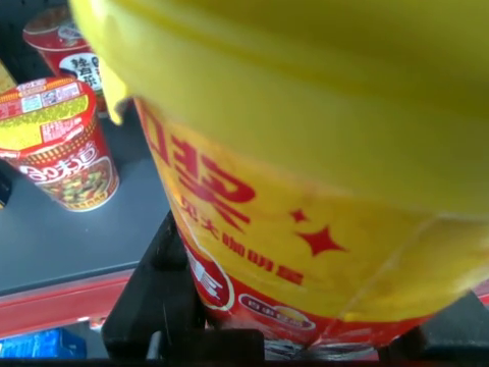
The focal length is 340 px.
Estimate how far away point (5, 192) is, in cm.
33.9
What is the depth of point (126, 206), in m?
0.34
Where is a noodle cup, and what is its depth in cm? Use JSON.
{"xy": [45, 143], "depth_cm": 24.9}
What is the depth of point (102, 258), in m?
0.31
